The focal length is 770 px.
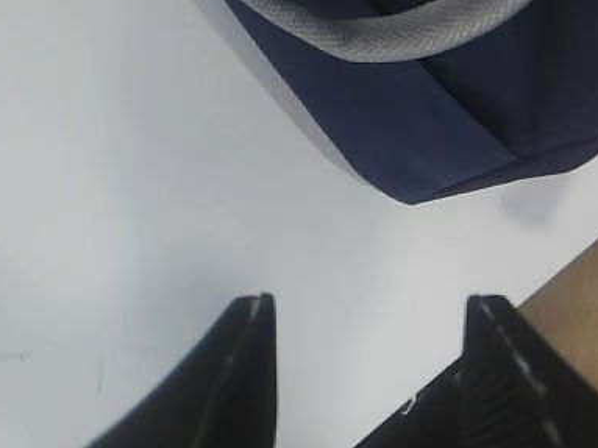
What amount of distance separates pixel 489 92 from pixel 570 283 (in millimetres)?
1133

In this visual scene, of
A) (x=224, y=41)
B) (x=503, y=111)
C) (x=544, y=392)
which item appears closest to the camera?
(x=544, y=392)

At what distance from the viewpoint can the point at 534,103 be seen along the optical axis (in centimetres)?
25.7

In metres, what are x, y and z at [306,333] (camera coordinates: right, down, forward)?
(0.004, 0.054, 0.393)

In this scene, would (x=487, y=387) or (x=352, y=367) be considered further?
(x=352, y=367)

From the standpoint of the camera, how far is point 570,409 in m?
0.084

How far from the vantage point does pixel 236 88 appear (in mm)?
385

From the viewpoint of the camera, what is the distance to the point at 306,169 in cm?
39.4

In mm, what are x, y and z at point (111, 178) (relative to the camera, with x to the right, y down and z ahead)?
(-88, -22, 369)

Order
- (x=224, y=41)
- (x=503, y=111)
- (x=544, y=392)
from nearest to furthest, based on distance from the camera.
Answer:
1. (x=544, y=392)
2. (x=503, y=111)
3. (x=224, y=41)

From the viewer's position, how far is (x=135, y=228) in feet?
1.222

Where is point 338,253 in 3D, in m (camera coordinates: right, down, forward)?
(0.020, 0.015, 0.398)

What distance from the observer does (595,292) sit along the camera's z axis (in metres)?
1.333

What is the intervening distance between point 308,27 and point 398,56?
0.042m

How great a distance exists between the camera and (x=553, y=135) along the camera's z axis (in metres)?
0.262

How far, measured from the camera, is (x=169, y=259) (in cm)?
37.6

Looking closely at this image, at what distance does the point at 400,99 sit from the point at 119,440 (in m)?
0.232

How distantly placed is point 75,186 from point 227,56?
0.095m

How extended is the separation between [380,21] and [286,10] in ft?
0.137

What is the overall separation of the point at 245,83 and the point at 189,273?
0.322ft

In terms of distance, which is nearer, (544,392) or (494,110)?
(544,392)

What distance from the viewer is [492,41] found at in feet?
0.794

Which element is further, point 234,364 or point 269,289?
point 269,289
